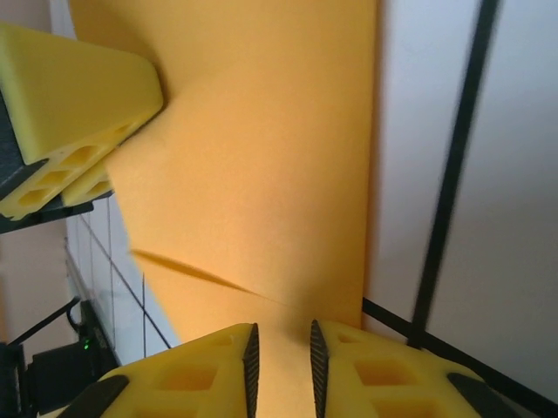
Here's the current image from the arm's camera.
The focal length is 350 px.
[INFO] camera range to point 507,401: 6 cm
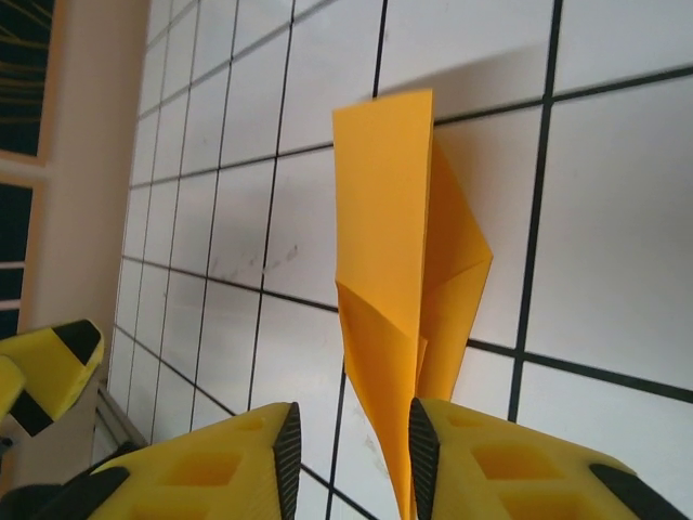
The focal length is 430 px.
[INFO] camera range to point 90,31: 61 cm
